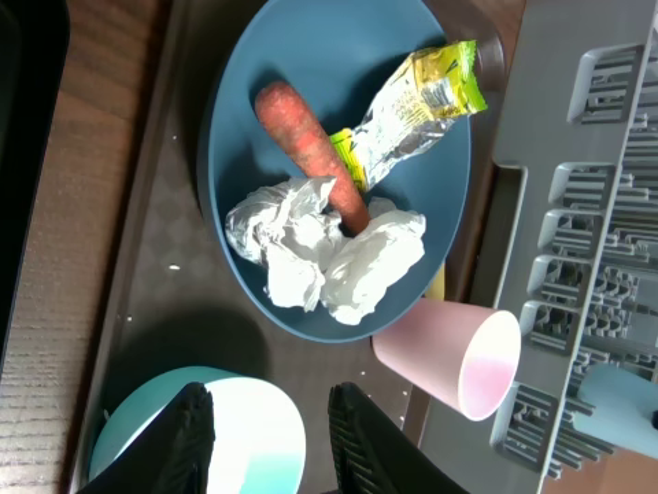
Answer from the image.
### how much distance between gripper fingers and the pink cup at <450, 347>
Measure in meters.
The pink cup at <450, 347> is 0.225 m away.

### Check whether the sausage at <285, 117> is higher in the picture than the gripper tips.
Yes.

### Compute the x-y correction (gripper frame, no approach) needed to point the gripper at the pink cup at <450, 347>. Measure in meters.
To line the gripper up with the pink cup at <450, 347> in its own frame, it should move 0.118 m to the right and 0.110 m down.

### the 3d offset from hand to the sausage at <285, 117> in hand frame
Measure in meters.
0.011 m to the right, 0.030 m up and 0.172 m forward in the gripper frame.

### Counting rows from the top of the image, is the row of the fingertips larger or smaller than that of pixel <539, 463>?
The row number is smaller for the fingertips.

